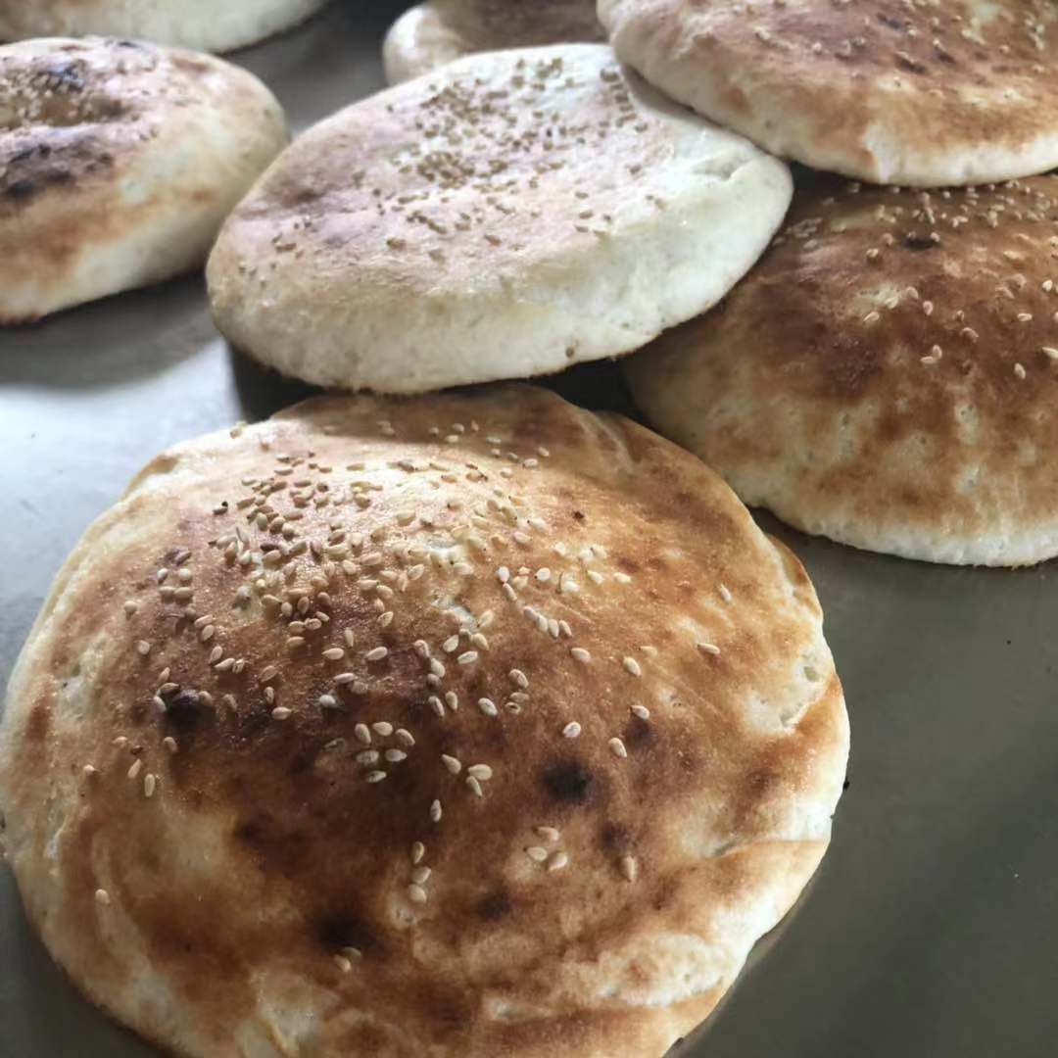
Based on the photo, the length of the sesame bun seen at (491, 226) is estimated at 140 mm.
Relative to the camera, the sesame bun seen at (491, 226) sits at a depth of 405 mm.
